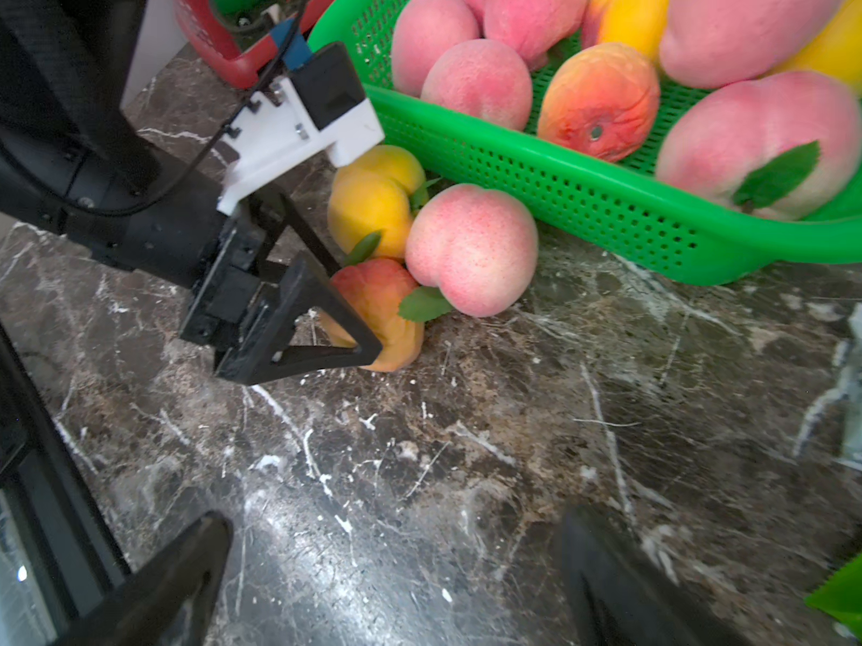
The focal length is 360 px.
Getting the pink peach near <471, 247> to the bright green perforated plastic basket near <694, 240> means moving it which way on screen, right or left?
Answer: right
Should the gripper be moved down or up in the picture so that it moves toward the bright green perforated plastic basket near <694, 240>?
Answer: up
